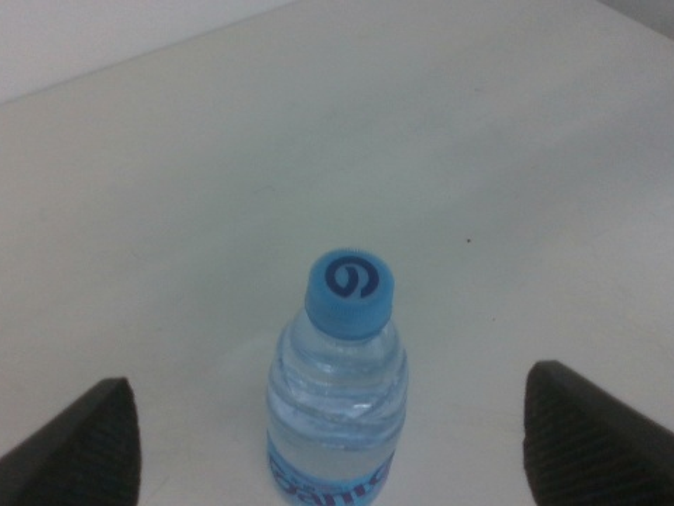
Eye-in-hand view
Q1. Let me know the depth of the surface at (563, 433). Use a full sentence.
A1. The z-distance from the camera to the surface at (563, 433) is 10.3 cm.

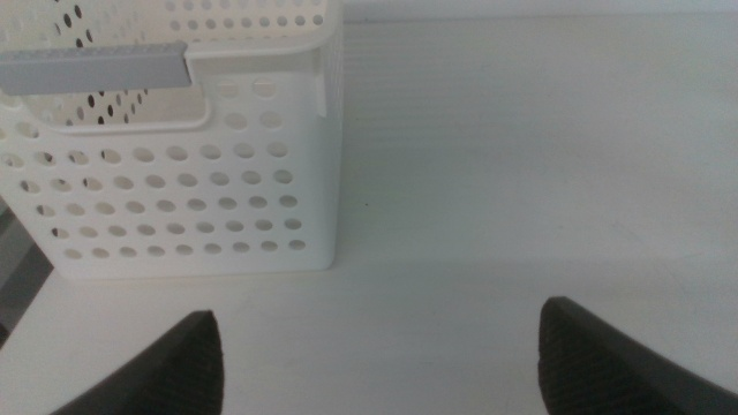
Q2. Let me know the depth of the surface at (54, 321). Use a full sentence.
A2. The z-distance from the camera to the surface at (54, 321) is 28.9 cm.

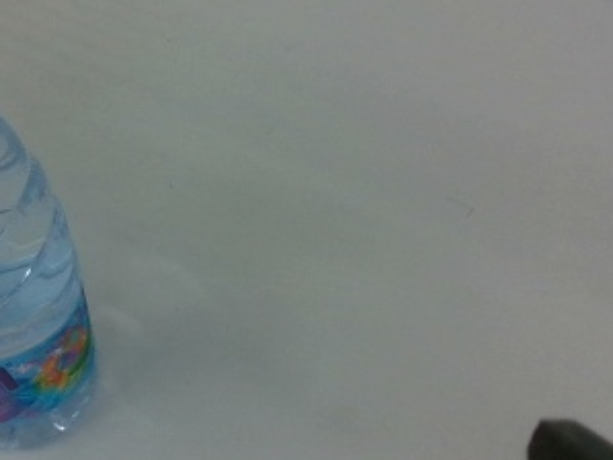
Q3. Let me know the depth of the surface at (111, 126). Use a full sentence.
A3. The z-distance from the camera to the surface at (111, 126) is 50.0 cm.

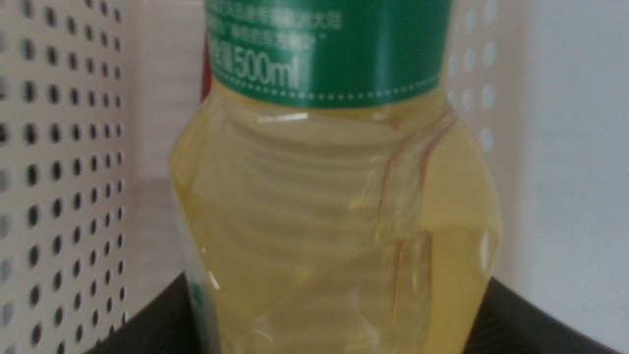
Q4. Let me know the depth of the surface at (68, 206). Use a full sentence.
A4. The z-distance from the camera to the surface at (68, 206) is 21.1 cm.

